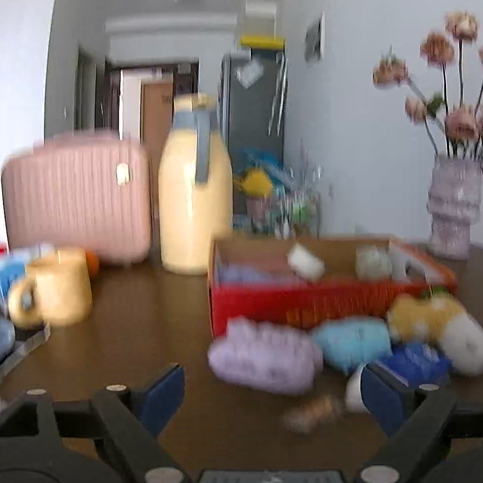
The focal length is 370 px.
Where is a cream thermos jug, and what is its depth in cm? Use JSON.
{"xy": [195, 174], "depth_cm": 58.6}
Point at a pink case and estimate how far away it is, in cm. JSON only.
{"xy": [66, 194], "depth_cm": 59.3}
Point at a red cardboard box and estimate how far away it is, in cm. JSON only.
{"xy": [301, 305], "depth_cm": 44.2}
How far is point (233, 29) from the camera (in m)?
4.007
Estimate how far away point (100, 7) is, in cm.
298.8
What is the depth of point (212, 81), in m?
4.319
